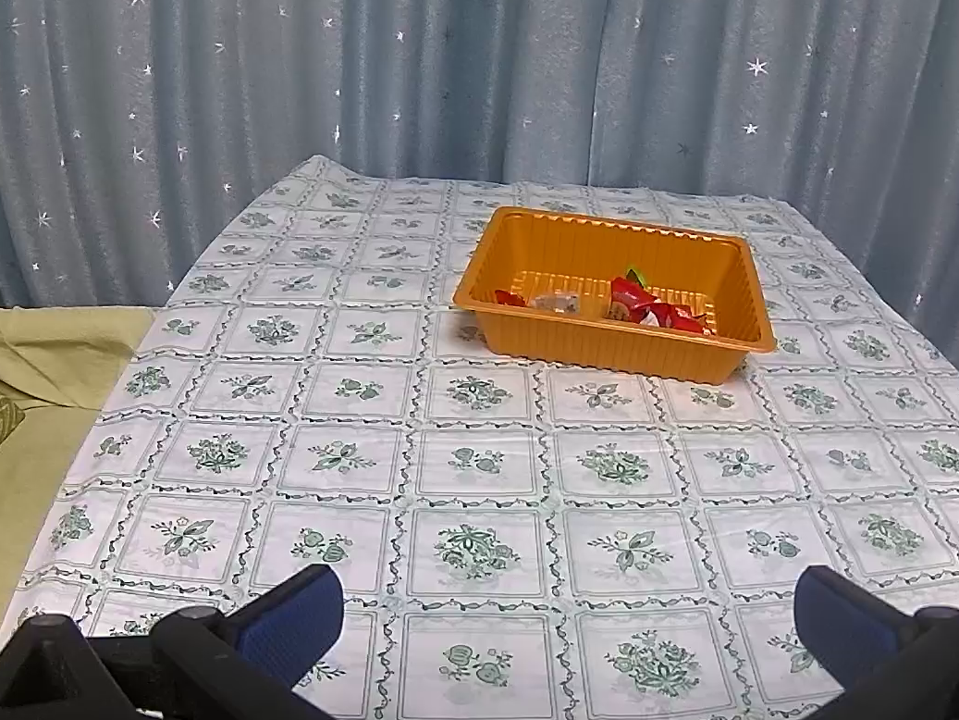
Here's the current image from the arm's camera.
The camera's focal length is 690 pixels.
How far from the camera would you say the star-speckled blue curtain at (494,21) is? 36.3 in
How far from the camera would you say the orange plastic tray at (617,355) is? 23.6 in
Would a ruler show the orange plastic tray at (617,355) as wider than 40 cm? no
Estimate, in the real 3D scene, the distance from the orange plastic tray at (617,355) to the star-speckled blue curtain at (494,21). 25.2 in
